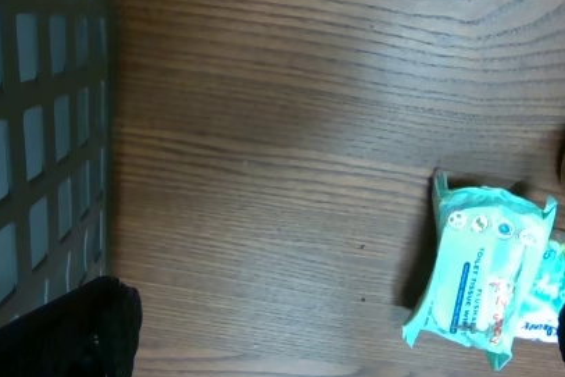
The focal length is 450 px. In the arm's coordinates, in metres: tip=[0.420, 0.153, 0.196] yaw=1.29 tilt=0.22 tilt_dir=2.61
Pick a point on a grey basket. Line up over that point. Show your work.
Grey basket: pixel (4, 17)
Where the gripper would land: (325, 123)
Offset right in the picture ≈ -0.102 m
Offset up in the picture ≈ 0.060 m
Picture right, in the arm's axes = (cos(yaw), sin(yaw)) = (cos(1.29), sin(1.29)) = (0.277, 0.961)
Picture up, in the arm's axes = (-sin(yaw), cos(yaw)) = (-0.961, 0.277)
Move = offset right × picture right + offset up × picture up = -0.102 × (0.277, 0.961) + 0.060 × (-0.961, 0.277) = (-0.086, -0.081) m
New position = tip + move = (0.420, 0.153) + (-0.086, -0.081) = (0.334, 0.072) m
Distance to move = √((-0.086)² + (-0.081)²) = 0.118 m
Lined up to begin with (within 0.02 m)? 0.118 ≥ 0.02, so no
